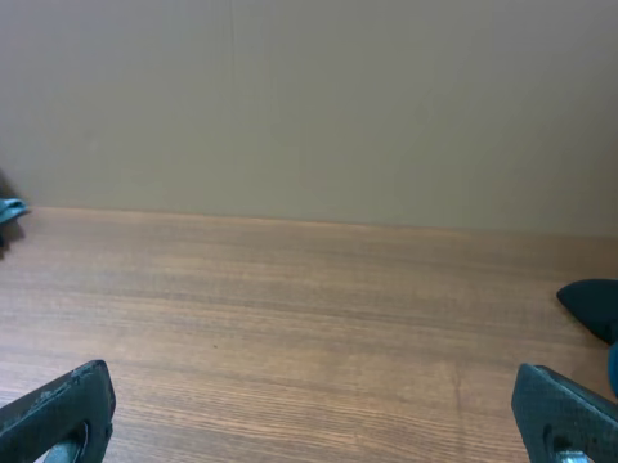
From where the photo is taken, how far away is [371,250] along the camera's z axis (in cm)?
54.3

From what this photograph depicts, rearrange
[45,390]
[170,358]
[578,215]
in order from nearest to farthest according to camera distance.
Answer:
[45,390]
[170,358]
[578,215]

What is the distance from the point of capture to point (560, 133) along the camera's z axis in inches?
20.01

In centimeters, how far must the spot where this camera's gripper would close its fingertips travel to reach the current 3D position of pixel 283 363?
28.0

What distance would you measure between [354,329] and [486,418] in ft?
0.45

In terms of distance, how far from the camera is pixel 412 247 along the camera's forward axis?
54.8cm

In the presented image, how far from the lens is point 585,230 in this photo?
1.831 ft

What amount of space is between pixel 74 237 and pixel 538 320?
597mm

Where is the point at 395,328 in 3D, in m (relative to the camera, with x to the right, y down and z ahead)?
(0.084, 0.093, 0.399)

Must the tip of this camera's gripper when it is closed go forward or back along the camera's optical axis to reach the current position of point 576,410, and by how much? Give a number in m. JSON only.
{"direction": "back", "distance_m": 0.021}

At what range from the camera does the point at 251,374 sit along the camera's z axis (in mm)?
351

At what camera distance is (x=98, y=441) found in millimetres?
89

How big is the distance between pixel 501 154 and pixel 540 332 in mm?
247

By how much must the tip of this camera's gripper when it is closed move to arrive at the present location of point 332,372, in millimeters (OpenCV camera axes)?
(17, 84, 256)

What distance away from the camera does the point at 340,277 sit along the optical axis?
19.13 inches

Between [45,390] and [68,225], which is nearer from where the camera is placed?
[45,390]

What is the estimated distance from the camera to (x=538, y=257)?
20.28 inches

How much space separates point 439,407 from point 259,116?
16.77 inches

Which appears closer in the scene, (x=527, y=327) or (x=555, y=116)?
(x=527, y=327)

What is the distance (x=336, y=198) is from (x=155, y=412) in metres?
0.38

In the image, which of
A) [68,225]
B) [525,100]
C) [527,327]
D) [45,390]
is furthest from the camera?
[68,225]

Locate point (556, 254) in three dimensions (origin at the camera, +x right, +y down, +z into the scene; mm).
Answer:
(317, 29, 521)

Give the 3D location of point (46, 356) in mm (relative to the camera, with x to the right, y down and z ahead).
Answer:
(-233, 112, 377)

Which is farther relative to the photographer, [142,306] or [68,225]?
[68,225]

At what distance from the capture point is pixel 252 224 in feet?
2.04

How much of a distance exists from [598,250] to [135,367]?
55.9cm

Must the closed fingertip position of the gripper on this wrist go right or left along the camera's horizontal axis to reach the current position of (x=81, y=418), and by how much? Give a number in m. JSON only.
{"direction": "left", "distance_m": 0.047}
